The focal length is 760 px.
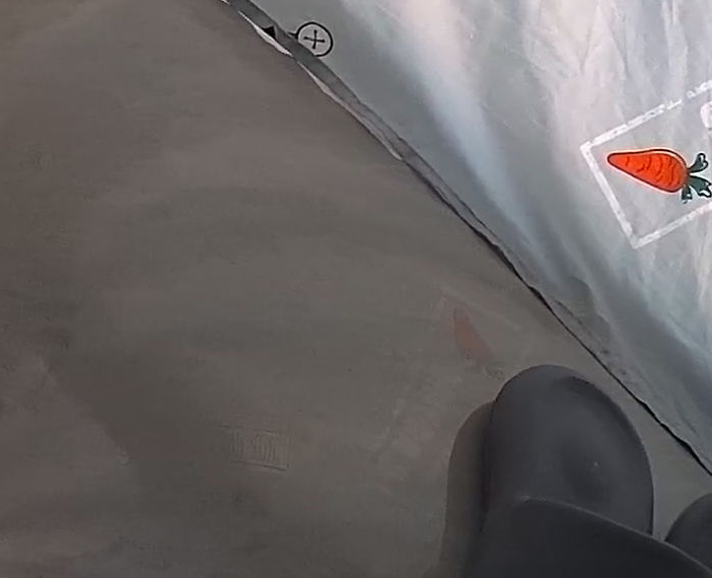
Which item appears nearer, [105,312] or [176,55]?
[105,312]

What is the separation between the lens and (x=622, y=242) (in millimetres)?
508

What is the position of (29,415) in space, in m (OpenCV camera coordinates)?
(-0.117, 0.039, 0.250)

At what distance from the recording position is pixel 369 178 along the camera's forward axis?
47.6 centimetres

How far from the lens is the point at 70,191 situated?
0.334 m

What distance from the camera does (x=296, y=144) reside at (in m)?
0.459

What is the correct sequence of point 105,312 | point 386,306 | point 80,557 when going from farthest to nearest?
point 386,306 → point 105,312 → point 80,557

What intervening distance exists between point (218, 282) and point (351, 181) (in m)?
0.146

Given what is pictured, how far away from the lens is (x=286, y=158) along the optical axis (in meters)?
0.441

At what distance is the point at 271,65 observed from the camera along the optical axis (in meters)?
0.508

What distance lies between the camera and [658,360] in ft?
1.673

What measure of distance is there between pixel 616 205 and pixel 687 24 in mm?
136

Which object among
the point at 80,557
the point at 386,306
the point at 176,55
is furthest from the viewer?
the point at 176,55

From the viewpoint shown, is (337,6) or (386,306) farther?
(337,6)

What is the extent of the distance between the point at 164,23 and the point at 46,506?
0.344m

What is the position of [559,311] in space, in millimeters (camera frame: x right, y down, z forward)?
(135, 14, 496)

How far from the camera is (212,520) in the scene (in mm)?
261

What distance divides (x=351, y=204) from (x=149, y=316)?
0.171 metres

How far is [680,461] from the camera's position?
0.464m

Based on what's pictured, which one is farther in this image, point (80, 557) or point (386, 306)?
point (386, 306)

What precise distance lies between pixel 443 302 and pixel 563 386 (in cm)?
9.0

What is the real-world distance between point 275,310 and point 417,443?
0.294 ft

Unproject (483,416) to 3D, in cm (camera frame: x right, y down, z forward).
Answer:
(6.5, 6.5, 38.2)
